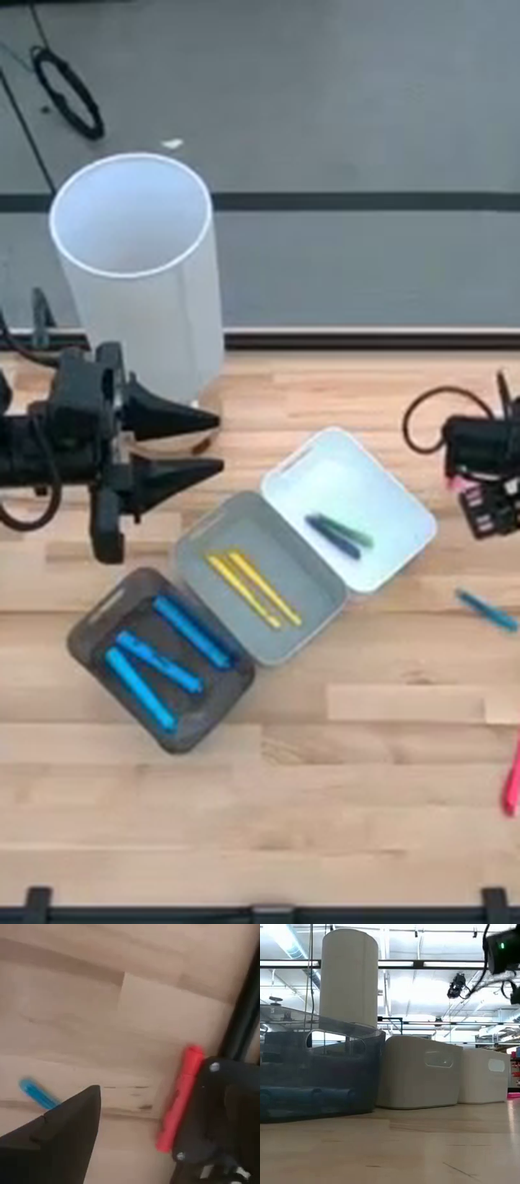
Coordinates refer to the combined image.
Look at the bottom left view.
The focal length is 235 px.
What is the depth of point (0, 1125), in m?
0.223
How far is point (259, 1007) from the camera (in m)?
0.228
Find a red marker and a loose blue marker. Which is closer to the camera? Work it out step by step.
Red marker: pixel (177, 1102), depth ≈ 24.2 cm
Loose blue marker: pixel (37, 1092), depth ≈ 21.7 cm
Depths: 21.7 < 24.2
Closer: loose blue marker
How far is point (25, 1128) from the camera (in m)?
0.065
